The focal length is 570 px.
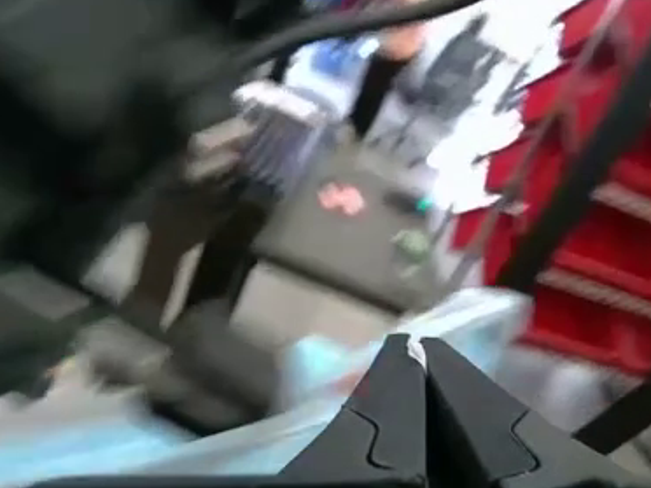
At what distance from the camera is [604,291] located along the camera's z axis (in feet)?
6.760

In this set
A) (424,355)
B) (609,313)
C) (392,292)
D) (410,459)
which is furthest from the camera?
(609,313)

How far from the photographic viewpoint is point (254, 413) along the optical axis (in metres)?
0.158

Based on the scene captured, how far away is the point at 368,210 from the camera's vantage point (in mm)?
1246

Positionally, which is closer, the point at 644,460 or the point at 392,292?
the point at 392,292

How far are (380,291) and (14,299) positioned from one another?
858mm

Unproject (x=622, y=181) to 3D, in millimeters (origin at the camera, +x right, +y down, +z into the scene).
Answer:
(966, -207, 1774)

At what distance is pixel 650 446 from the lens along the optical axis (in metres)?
2.393

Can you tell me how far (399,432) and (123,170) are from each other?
4.33 inches

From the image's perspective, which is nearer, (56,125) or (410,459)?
(410,459)

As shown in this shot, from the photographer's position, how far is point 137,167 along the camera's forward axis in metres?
0.150

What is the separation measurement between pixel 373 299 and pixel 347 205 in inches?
12.62

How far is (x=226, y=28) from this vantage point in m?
0.179

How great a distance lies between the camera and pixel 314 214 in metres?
1.139

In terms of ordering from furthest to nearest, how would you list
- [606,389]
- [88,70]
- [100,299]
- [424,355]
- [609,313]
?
1. [606,389]
2. [609,313]
3. [100,299]
4. [88,70]
5. [424,355]

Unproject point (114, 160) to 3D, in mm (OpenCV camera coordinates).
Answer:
(-51, -20, 144)

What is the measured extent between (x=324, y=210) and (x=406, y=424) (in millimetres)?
1098

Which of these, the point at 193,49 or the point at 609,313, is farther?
the point at 609,313

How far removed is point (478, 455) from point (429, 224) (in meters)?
1.262

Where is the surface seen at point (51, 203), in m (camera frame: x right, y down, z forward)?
(-0.070, -0.010, 0.152)

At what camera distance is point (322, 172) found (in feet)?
4.374

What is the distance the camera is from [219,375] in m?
0.157

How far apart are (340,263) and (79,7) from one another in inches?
34.99
